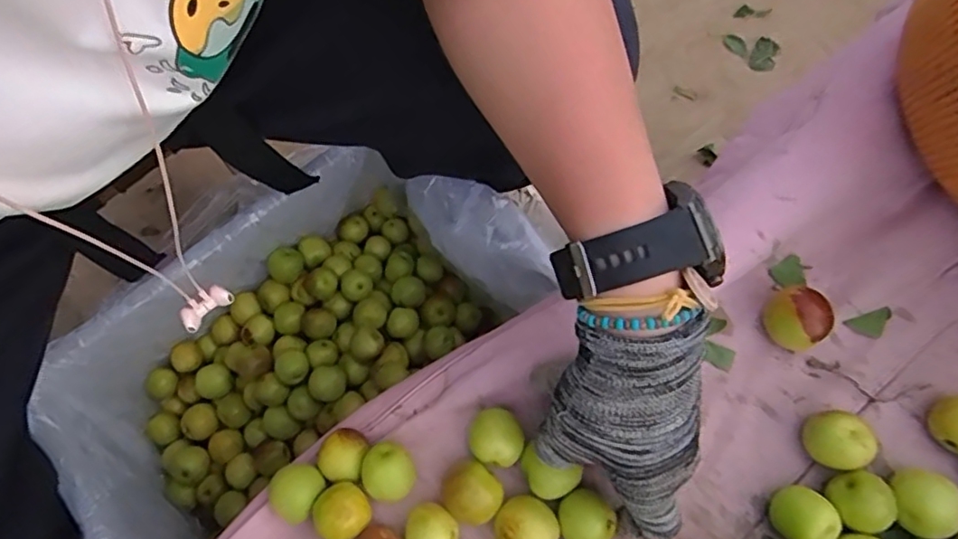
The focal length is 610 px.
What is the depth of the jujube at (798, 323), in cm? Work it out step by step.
Edge pixels: (761, 319), (834, 319)
Physical span ~ 4.3 cm
Apparent span = 834 - 761 = 73 px
Depth = focal length * physical span / apparent span = 610 * 4.3 / 73 = 35.9 cm
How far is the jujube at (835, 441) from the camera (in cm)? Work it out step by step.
Edge pixels: (800, 441), (878, 441)
Physical span ~ 4.2 cm
Apparent span = 878 - 800 = 78 px
Depth = focal length * physical span / apparent span = 610 * 4.2 / 78 = 32.8 cm
